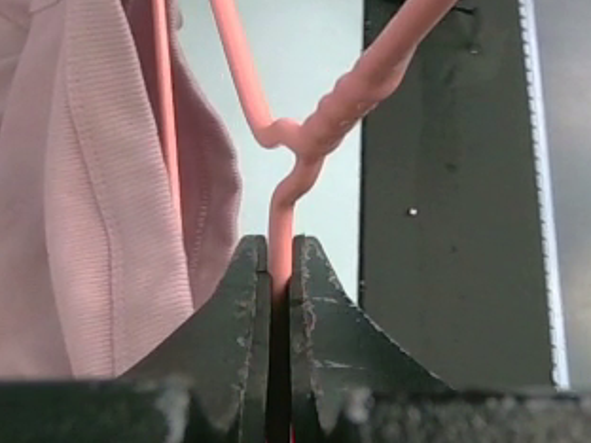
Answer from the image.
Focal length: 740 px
Camera distance of the spot at (478, 116)?
0.483 metres
What's the range from the camera to the spot at (578, 116)?
0.505 metres
How far does the spot at (285, 78) sit from the spot at (590, 286)?
0.228 metres
